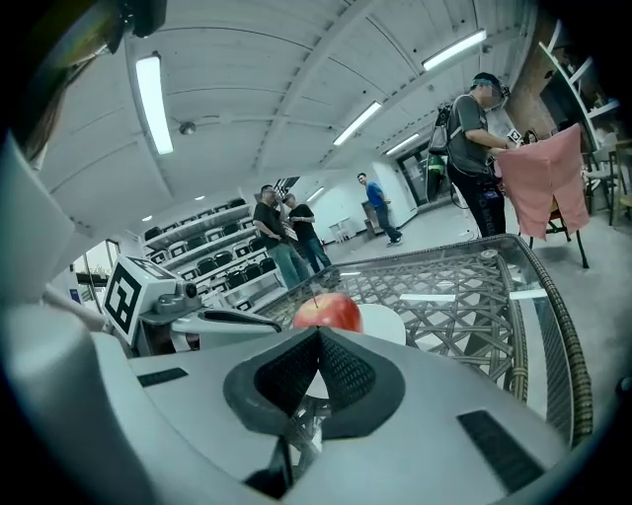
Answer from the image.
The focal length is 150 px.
Which is nearest the camera out of the apple at pixel column 327, row 310 and the point at column 198, row 271? Tell me briefly.
That's the apple at pixel column 327, row 310.

Tell me how far into the scene the point at column 366, row 276 sits, measured from the camera. Round it. Tell me briefly.
Roughly 0.4 metres.

Distance of the apple at pixel column 327, row 310 relative to the point at column 198, row 271? Round it. Tell me briefly.
About 2.6 metres.

distance from camera to the point at column 251, row 137? Round it. Tell me briefly.
Maybe 2.1 metres.

How much distance separates the camera from the point at column 306, row 191? Round it. Tell me briefly.
I'd estimate 5.2 metres.

how far away is the point at column 257, row 234 from the camera in this shot
Round it. Tell me briefly.
Roughly 2.8 metres.

I need to know: is the point at column 255, row 181 nearer the camera than the point at column 279, row 131 is? Return a boolean.
False

